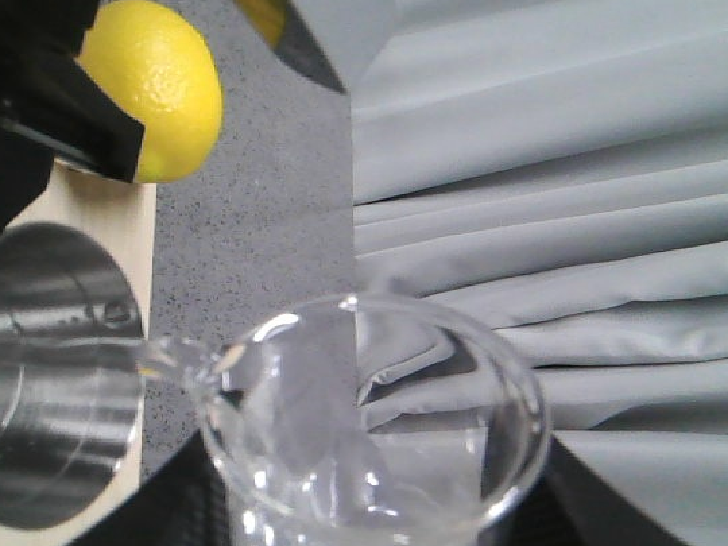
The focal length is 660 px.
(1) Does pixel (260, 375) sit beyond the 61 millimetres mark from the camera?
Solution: Yes
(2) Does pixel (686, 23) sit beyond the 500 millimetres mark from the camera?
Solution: Yes
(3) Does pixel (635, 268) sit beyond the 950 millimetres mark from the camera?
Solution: No
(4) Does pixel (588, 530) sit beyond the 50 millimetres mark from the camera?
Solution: Yes
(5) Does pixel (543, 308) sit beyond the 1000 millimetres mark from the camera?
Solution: No
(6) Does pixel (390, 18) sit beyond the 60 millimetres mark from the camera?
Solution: Yes
